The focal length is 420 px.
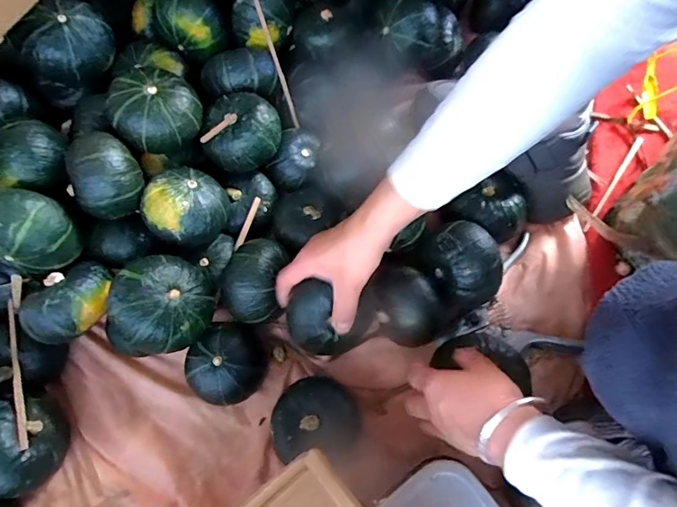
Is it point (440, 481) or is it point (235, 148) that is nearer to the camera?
point (440, 481)

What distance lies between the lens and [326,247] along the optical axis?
40.0 centimetres

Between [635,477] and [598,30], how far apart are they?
0.889ft

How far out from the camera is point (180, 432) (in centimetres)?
46.9

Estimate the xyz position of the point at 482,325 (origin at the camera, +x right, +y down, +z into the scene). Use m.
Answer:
(0.170, 0.085, 0.502)

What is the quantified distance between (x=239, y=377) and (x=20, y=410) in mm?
221

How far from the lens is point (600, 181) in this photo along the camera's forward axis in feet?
1.829

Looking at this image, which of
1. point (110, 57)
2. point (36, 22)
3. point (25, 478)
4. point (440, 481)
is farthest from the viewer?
point (110, 57)

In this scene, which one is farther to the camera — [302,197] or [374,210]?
[302,197]

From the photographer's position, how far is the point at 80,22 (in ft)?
1.559

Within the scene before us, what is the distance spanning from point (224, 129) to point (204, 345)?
245 mm

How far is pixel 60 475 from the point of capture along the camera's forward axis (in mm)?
455

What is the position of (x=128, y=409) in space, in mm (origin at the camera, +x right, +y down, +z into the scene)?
(-236, 175, 478)

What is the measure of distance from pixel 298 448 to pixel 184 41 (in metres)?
0.493

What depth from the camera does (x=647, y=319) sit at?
227 mm

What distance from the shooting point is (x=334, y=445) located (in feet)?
1.419

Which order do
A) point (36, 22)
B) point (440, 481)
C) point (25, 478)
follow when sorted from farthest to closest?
point (36, 22)
point (25, 478)
point (440, 481)

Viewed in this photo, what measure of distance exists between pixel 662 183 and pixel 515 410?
29.1 cm

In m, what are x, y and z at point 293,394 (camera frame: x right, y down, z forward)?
(-0.048, 0.150, 0.452)

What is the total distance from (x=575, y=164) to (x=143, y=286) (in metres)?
0.496

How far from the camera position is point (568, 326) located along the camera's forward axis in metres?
0.492

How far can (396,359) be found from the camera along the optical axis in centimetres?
49.4
